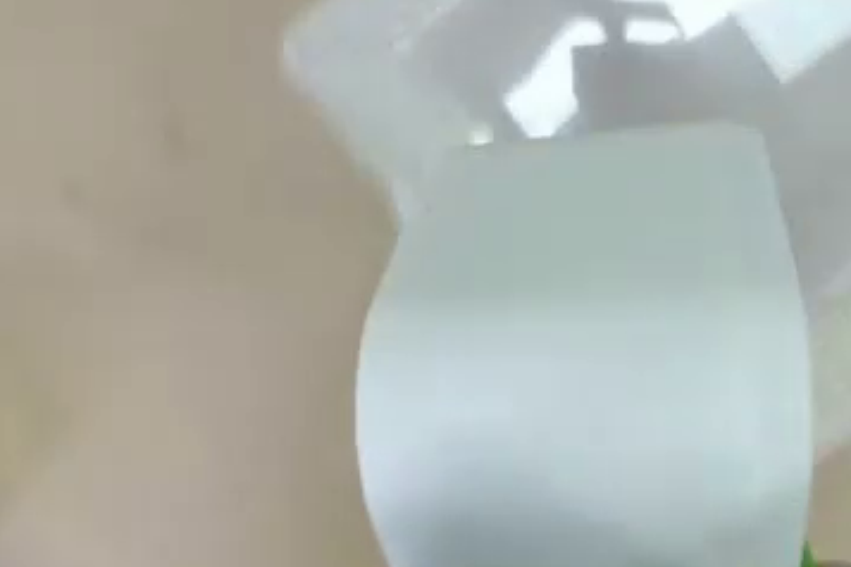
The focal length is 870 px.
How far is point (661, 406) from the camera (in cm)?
7.8
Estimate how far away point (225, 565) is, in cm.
39.7
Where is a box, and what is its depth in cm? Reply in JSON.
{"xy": [589, 401], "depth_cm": 7.9}
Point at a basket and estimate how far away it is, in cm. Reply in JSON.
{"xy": [501, 15], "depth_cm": 31.9}
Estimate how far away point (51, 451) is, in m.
0.39
